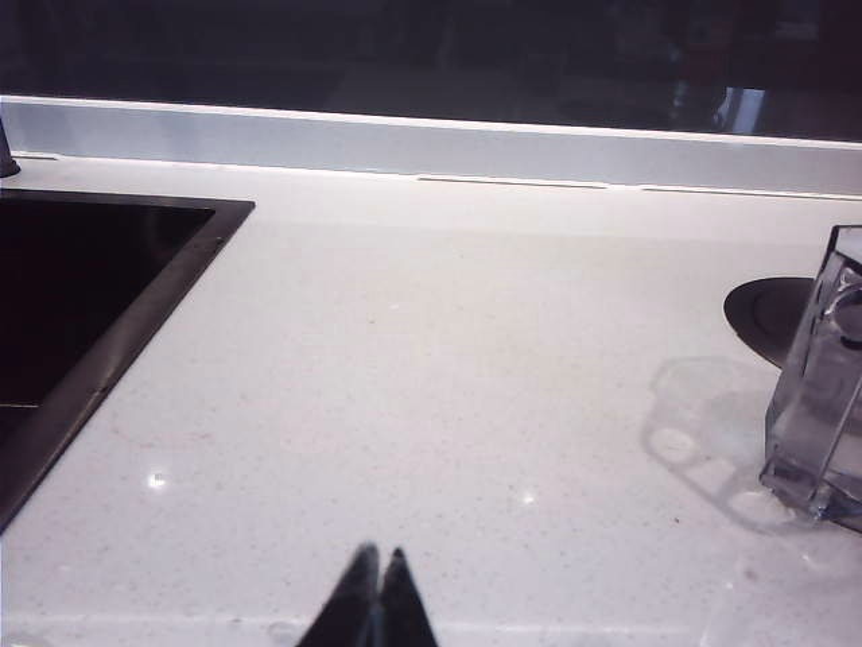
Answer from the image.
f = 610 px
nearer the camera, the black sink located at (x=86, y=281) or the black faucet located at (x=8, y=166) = The black sink.
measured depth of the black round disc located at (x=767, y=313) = 404 millimetres.
